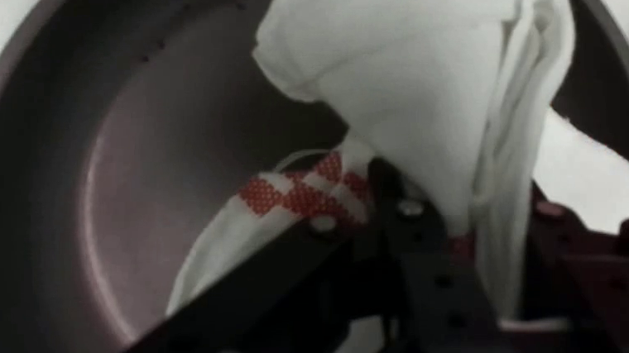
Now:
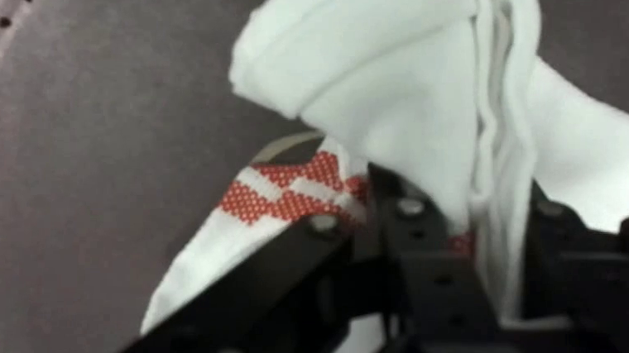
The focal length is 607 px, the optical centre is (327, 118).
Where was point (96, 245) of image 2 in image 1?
[185, 158]
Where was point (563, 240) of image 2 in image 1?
on the gripper
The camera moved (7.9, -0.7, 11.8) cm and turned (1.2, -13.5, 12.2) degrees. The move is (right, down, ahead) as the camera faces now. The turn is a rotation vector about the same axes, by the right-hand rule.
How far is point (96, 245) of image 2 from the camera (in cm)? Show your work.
In image 1: (185, 158)
Lens distortion: small
With the camera's turn undone = (185, 158) rotated by (-1.2, 13.5, -12.2) degrees = (342, 183)
Disparity in x = 342 − 96 = 246 px
Pixels from centre = 342 − 327 = 15 px
Depth = (focal length × move right − pixels from centre × move ahead) / disparity = (607 × 7.9 − 15 × 11.8) / 246 = (4795.3 − 177) / 246 = 4618.3 / 246 = 18.8 cm
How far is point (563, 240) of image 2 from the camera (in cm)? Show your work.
In image 1: it moves with the camera, so can't triangulate
Depth ≈ 12.0 cm
